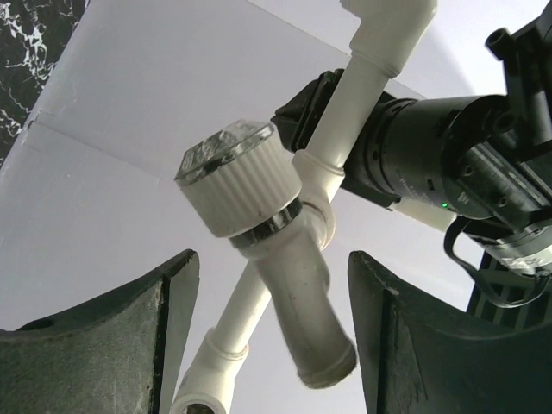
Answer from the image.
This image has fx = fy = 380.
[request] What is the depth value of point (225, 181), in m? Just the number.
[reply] 0.113
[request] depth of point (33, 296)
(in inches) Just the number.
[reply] 25.6
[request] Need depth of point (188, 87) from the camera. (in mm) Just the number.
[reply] 729
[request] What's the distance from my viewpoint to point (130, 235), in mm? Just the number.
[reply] 690
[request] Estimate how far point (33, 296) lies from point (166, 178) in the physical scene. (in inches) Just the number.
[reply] 11.9
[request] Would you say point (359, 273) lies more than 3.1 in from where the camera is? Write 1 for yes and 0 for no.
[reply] 1
